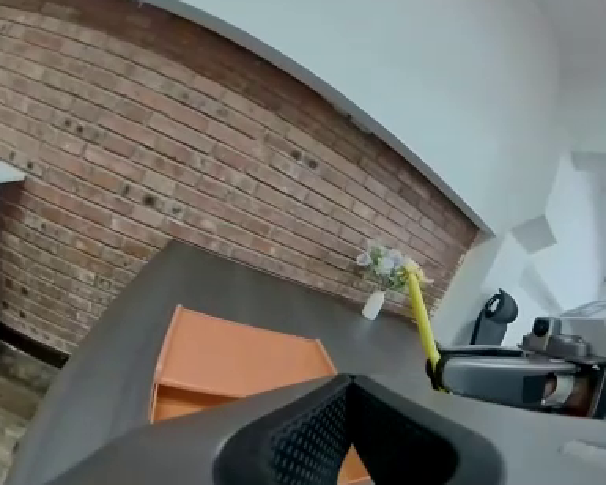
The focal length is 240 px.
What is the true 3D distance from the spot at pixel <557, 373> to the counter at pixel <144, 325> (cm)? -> 51.3
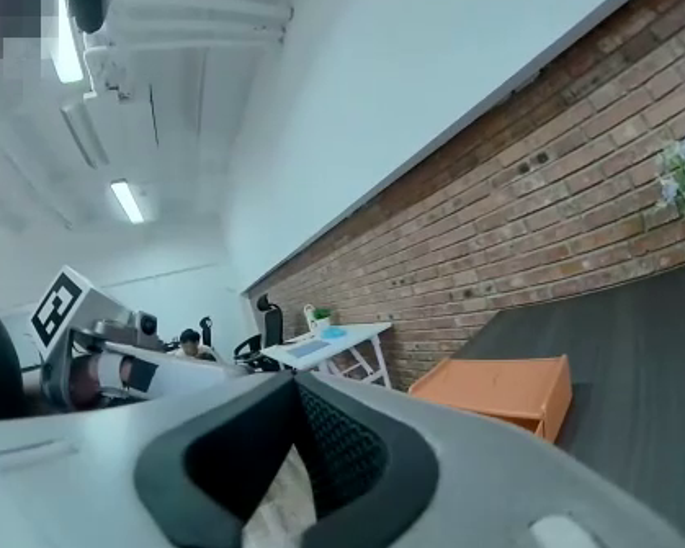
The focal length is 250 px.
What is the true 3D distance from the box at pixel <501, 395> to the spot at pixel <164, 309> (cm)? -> 445.6
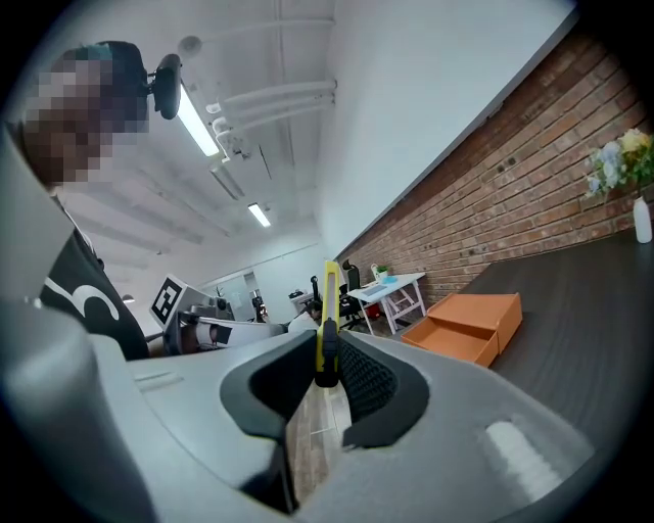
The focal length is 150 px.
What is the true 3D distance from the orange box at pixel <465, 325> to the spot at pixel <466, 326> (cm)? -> 1.0
